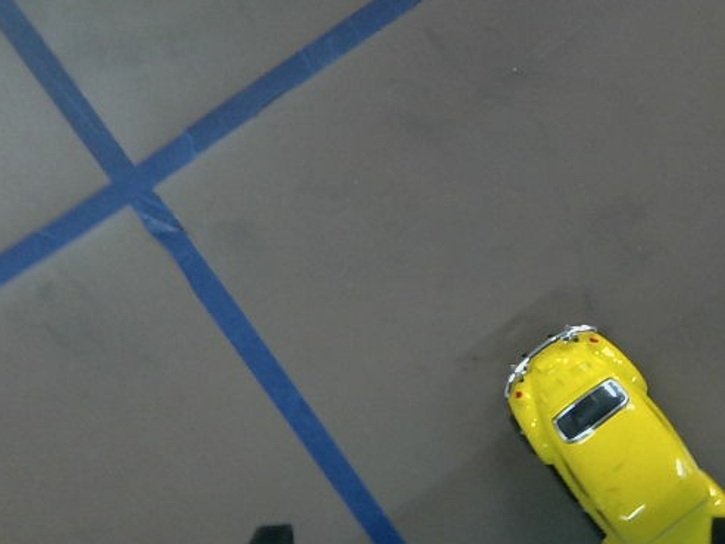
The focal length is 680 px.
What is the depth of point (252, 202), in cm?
25.0
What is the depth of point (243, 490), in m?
0.258
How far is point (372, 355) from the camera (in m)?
0.258
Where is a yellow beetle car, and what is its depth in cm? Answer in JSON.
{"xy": [586, 413], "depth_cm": 23.4}
